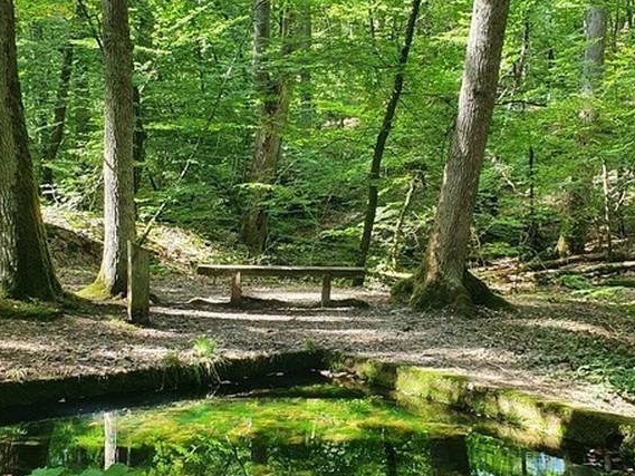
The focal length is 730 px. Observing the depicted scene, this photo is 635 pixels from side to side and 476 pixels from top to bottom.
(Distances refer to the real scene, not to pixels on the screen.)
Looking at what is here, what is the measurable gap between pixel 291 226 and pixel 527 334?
9808 mm

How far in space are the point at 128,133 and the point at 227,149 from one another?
765 centimetres

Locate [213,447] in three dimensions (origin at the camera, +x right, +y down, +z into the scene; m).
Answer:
(-0.81, 1.65, 5.74)

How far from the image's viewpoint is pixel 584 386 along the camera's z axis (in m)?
6.63

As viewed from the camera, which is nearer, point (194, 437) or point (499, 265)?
point (194, 437)

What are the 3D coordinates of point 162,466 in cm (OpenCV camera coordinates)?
(-112, 166, 532)

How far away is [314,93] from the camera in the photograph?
61.7 feet

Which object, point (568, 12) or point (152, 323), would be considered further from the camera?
point (568, 12)

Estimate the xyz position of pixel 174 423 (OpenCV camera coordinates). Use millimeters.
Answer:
(-1211, 1575, 6231)

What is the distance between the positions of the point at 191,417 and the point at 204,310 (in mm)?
3988

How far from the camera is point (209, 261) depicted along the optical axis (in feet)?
50.7

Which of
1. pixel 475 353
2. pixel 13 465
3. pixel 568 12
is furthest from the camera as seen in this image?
pixel 568 12

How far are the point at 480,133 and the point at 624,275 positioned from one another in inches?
236

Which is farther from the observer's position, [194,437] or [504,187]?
[504,187]

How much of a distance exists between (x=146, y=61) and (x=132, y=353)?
8.76 m

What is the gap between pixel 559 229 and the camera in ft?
56.3

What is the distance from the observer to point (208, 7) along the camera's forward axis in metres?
12.9

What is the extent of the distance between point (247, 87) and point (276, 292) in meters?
4.47

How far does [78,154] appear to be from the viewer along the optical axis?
53.5 feet

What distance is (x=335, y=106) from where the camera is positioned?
13661 mm

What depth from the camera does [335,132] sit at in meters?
14.5

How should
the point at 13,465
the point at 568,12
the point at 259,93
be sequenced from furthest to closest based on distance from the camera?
1. the point at 568,12
2. the point at 259,93
3. the point at 13,465

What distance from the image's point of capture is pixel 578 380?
681cm
